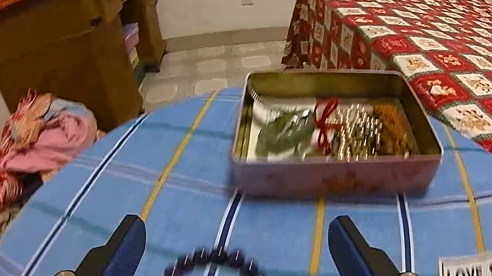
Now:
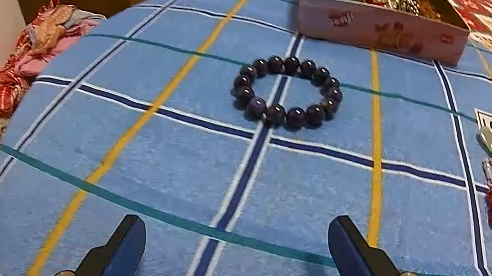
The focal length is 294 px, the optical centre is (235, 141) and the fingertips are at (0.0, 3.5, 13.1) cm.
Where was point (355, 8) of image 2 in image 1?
[296, 168]
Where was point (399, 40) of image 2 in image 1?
[354, 185]
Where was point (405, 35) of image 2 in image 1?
[359, 180]
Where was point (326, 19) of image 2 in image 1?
[265, 181]
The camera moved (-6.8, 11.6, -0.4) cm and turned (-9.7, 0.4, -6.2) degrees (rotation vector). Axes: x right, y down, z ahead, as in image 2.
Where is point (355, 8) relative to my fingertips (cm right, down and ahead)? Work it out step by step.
Same point in image 1: (296, 168)
Lens distortion: too large to triangulate
Estimated depth ≈ 24.9 cm
Right of the camera ≈ 11.7 cm
Down from the camera ≈ -13.1 cm
From the fingertips = (right, down, depth) − fingertips = (11.7, -13.1, 24.9) − (0.0, 3.5, 13.1) = (11.7, -16.6, 11.8) cm
Would the fingertips close on that exact spot? no
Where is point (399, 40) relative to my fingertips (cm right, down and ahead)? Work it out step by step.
Same point in image 1: (354, 185)
Lens distortion: too large to triangulate
Estimated depth ≈ 26.0 cm
Right of the camera ≈ 17.2 cm
Down from the camera ≈ -10.7 cm
From the fingertips = (right, down, depth) − fingertips = (17.2, -10.7, 26.0) − (0.0, 3.5, 13.1) = (17.2, -14.2, 12.9) cm
Would the fingertips close on that exact spot? no
